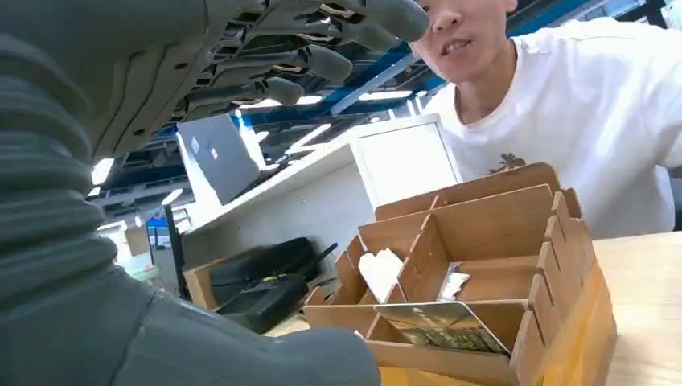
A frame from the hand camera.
[INFO] the organizer located at x=490, y=265 distance from viewpoint (cm): 26.0
[INFO] point x=392, y=223 distance to camera (cm): 31.5
[INFO] more distant: point x=356, y=296 or point x=439, y=137: point x=439, y=137
[INFO] real distance point x=540, y=204 to the organizer located at x=490, y=265 (cm): 6.3
[INFO] nearer item, point x=478, y=260 vs point x=540, y=204: point x=540, y=204
[INFO] camera range to point x=517, y=280 (cm): 23.6
[INFO] point x=359, y=260 distance to camera (cm): 34.9
